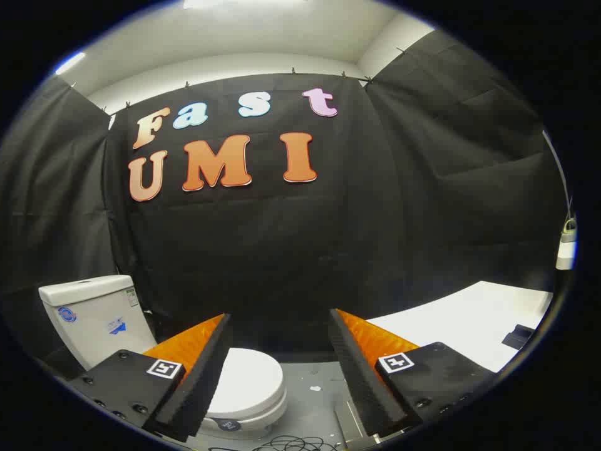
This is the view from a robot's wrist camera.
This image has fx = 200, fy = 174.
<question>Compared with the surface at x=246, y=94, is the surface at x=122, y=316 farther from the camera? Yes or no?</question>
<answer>no</answer>
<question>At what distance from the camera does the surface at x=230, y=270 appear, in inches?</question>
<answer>39.3 inches</answer>
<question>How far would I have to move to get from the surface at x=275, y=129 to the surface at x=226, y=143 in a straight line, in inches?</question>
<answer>11.6 inches</answer>
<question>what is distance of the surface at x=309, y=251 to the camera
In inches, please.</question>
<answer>40.8 inches</answer>
